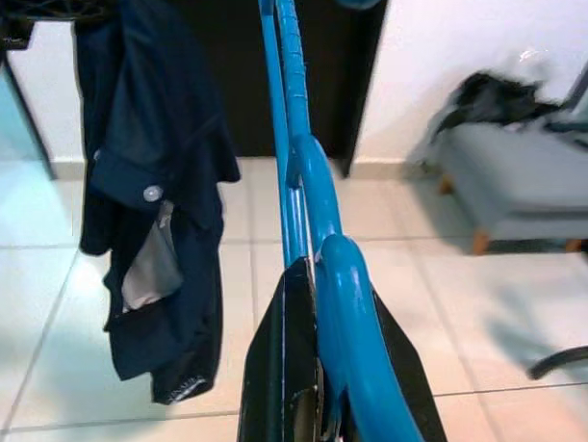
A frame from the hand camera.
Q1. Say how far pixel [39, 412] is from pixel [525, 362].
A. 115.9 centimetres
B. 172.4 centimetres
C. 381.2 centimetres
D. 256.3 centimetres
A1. A

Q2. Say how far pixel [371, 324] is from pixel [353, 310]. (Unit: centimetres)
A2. 0.4 centimetres

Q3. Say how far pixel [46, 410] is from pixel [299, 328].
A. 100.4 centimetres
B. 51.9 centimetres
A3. A

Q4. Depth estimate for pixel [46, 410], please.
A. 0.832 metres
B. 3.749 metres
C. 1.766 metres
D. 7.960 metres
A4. A

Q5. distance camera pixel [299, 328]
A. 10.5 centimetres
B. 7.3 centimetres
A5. B

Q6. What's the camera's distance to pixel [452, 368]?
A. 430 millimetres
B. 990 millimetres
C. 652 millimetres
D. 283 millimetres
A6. B

